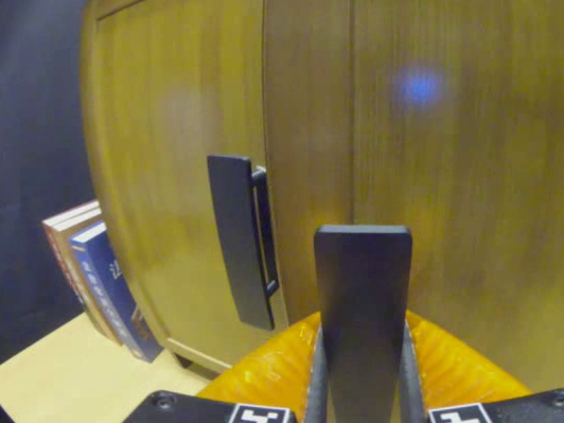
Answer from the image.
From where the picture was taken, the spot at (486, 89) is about 12.8 cm away.
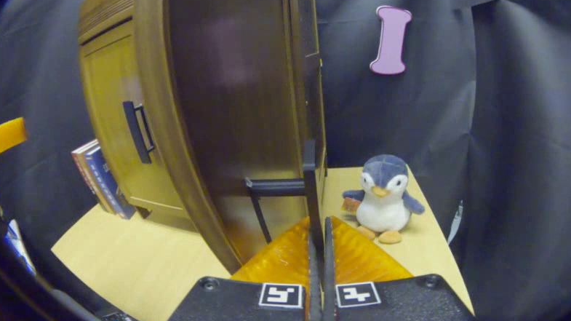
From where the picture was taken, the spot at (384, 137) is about 85.6 cm away.
